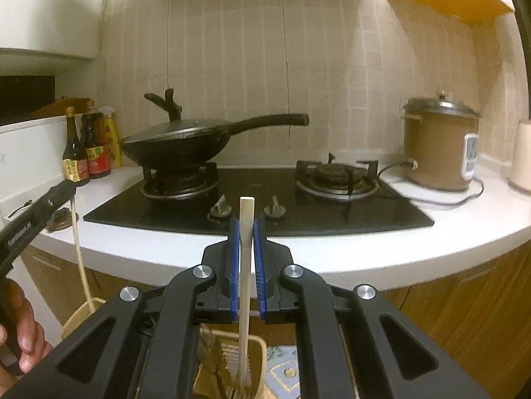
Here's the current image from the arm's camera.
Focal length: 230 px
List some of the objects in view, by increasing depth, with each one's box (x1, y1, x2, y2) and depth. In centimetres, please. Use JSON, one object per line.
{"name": "black wok", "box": [121, 89, 309, 170], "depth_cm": 47.8}
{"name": "black gas stove", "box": [84, 154, 433, 237], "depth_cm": 50.3}
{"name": "soy sauce bottle", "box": [62, 107, 90, 186], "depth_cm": 63.6}
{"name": "soy sauce bottle", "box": [82, 108, 111, 179], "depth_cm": 74.1}
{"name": "yellow spray bottle", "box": [99, 106, 121, 168], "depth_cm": 86.0}

